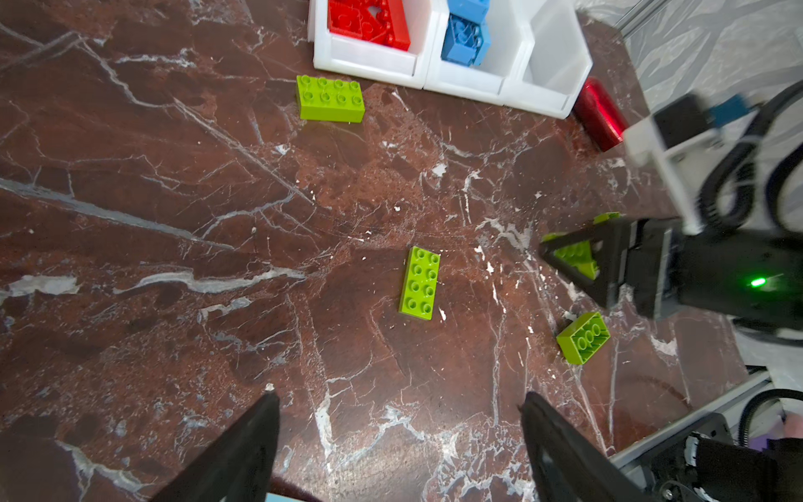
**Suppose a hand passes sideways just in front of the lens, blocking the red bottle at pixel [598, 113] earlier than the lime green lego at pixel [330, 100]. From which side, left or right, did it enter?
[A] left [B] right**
B

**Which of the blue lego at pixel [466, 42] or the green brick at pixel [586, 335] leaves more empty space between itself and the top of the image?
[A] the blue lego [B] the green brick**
B

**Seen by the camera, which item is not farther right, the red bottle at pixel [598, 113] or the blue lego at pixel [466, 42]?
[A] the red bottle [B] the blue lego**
B

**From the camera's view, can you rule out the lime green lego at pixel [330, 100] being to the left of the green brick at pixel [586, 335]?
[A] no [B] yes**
A

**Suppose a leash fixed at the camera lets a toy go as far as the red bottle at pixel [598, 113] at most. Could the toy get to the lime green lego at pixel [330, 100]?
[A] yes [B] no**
A

